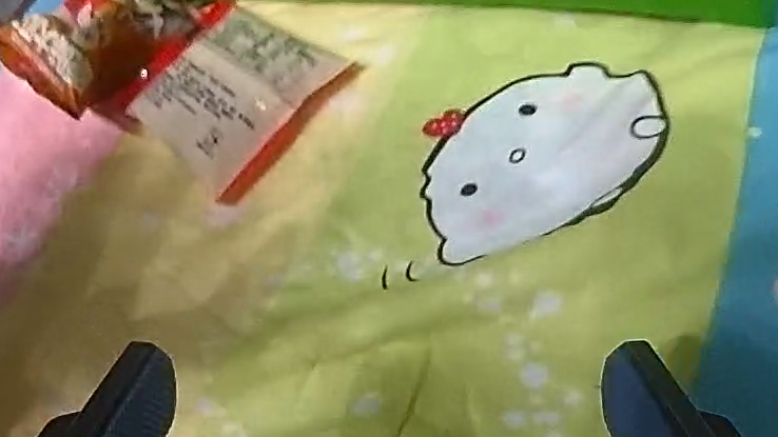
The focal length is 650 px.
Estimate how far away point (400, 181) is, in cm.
20.2
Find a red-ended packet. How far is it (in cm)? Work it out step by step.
Position in the image: (229, 94)
Edges: (174, 153), (287, 31)
Apparent size = sqrt((287 - 174)**2 + (153 - 31)**2) = 166 px
Real size ~ 6.7 cm
Distance = focal length * real size / apparent size = 650 * 6.7 / 166 = 26.2 cm
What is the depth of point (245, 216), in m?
0.218
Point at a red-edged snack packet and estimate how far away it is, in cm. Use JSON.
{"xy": [89, 51], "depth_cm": 25.8}
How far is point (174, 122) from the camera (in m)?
0.248
